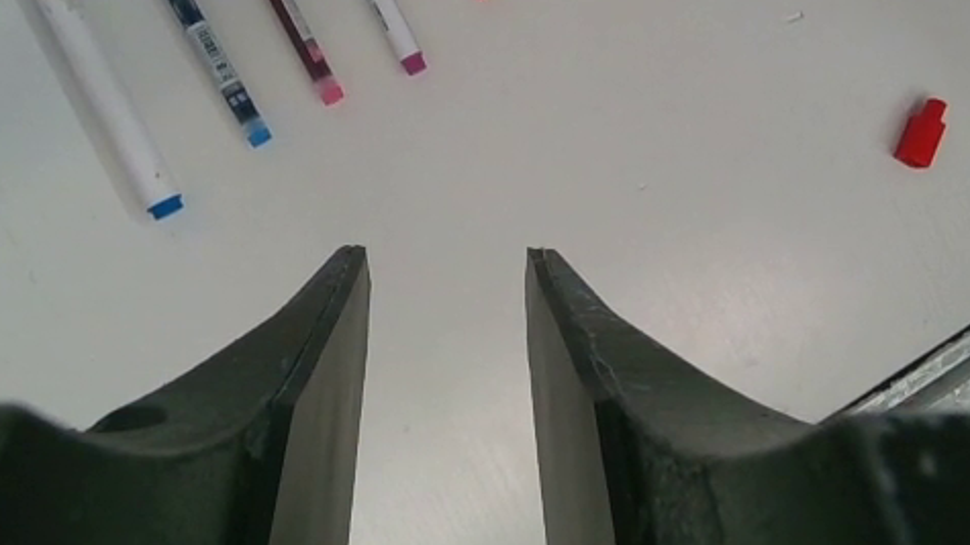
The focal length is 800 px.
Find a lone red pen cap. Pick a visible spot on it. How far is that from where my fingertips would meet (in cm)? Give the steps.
Where the fingertips would meet: pixel (441, 266), depth ≈ 14.9 cm
Lone red pen cap: pixel (917, 131), depth ≈ 38.6 cm
Forward = object depth - fingertip depth = 38.6 - 14.9 = 23.7 cm
Right of the fingertips ≈ 22.9 cm
Down from the fingertips ≈ -3.6 cm
Distance = √(forward² + right² + down²) = √(23.7² + 22.9² + (-3.6)²) = 33.2 cm
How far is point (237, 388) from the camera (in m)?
0.08
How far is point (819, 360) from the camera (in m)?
0.38
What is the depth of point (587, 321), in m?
0.10
